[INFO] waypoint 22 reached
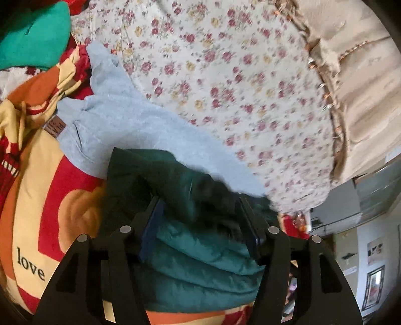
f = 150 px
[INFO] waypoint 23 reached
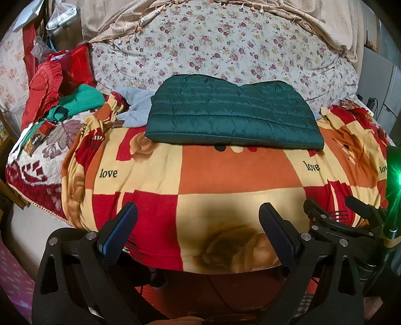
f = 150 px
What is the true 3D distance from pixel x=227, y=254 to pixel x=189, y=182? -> 154 mm
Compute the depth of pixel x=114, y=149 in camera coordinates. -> 364 mm
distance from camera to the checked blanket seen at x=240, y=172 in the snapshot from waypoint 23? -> 303 mm
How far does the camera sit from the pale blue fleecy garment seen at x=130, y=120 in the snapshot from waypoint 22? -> 281 mm
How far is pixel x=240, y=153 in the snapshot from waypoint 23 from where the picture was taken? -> 339 mm
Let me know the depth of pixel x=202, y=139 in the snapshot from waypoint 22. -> 389 mm
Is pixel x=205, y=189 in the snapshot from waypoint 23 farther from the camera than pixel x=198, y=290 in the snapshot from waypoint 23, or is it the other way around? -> pixel x=198, y=290 in the snapshot from waypoint 23
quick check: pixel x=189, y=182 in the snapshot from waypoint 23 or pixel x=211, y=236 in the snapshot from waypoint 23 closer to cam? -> pixel x=211, y=236 in the snapshot from waypoint 23
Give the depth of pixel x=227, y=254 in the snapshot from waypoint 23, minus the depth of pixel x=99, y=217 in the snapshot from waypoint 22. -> 57 mm
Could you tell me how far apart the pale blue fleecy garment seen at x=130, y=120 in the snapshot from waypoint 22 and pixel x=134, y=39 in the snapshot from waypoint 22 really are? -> 213 mm
